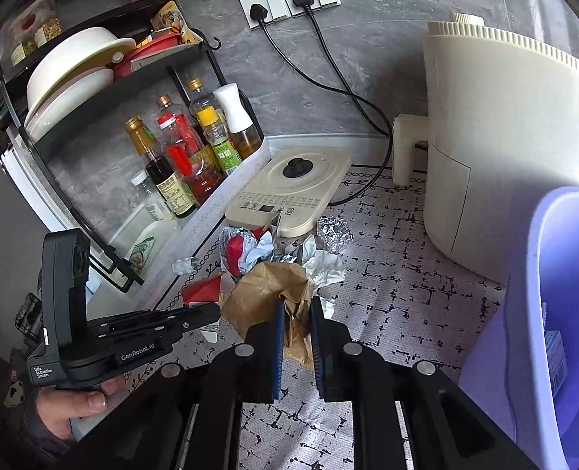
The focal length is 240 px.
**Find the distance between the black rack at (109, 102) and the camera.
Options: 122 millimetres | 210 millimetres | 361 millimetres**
361 millimetres

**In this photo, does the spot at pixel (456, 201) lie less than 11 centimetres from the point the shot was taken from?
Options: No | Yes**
No

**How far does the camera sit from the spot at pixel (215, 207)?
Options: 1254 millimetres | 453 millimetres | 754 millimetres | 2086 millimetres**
453 millimetres

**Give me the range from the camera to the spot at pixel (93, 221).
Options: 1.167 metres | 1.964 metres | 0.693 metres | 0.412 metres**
0.412 metres

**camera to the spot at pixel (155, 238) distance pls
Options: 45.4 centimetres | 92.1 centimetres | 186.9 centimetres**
45.4 centimetres

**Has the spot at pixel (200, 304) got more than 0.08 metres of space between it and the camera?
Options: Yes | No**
Yes

